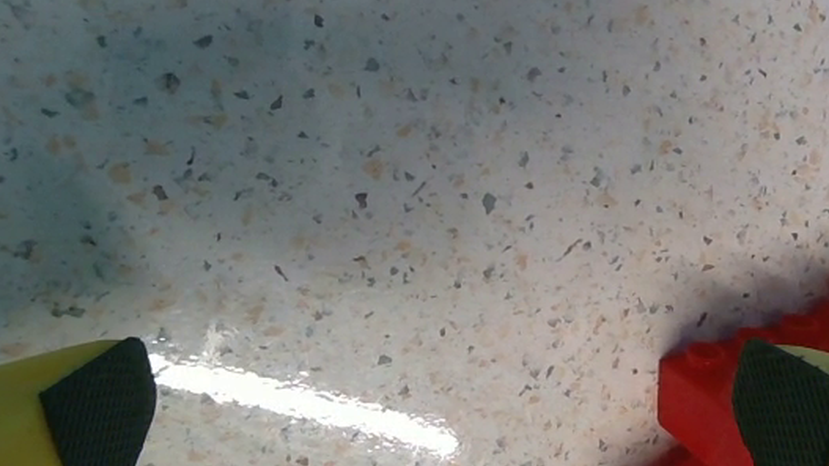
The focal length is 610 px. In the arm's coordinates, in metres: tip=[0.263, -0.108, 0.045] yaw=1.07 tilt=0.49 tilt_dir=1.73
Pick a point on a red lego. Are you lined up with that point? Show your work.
Red lego: pixel (711, 405)
Going straight down, the gripper lands at: (377, 287)
Error right in the picture ≈ 0.075 m
Error up in the picture ≈ -0.034 m
Picture right, in the arm's axes = (cos(yaw), sin(yaw)) = (cos(1.07), sin(1.07)) = (0.480, 0.877)
Picture up, in the arm's axes = (-sin(yaw), cos(yaw)) = (-0.877, 0.480)
Move = error right × picture right + error up × picture up = 0.075 × (0.480, 0.877) + (-0.034) × (-0.877, 0.480) = (0.066, 0.049) m
Target = tip + move = (0.263, -0.108) + (0.066, 0.049) = (0.329, -0.059) m
Length of the move = √(0.066² + 0.049²) = 0.082 m
Lined up (within 0.02 m)? 0.082 ≥ 0.02, so no
